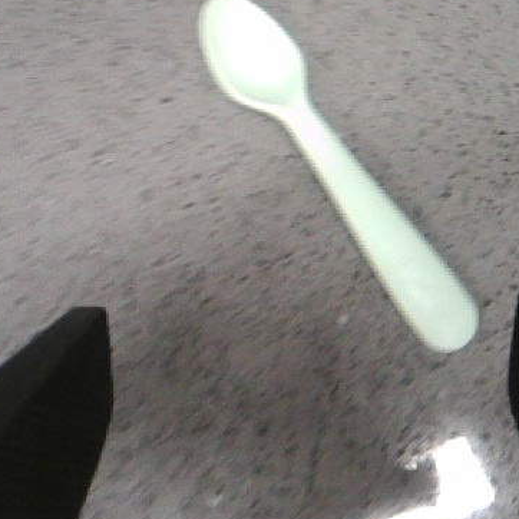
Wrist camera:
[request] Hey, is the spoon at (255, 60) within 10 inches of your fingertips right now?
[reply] Yes
